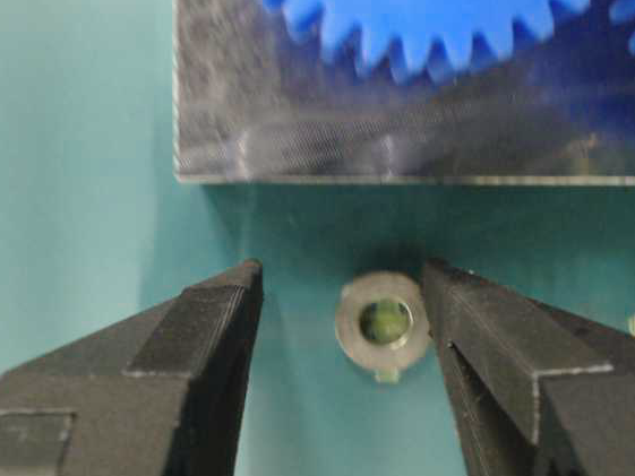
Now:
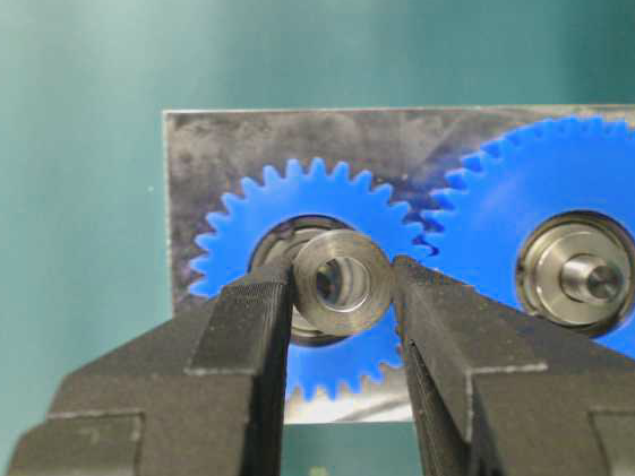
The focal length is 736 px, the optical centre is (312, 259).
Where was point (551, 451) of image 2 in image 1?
on the gripper
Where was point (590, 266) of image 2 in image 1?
out of view
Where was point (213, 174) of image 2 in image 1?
out of view
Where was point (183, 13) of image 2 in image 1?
out of view
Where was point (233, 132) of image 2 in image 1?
out of view
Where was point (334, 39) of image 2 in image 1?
out of view
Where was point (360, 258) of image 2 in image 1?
moved
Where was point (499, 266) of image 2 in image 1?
out of view
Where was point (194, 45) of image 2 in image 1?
out of view
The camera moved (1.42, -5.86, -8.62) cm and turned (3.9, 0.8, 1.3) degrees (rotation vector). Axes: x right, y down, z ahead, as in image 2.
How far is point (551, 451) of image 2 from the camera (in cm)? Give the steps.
In image 1: it moves with the camera, so can't triangulate
Depth by eye ≈ 7.5 cm
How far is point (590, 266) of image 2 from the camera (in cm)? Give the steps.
In image 1: out of view, so can't triangulate
Depth by eye ≈ 18.1 cm
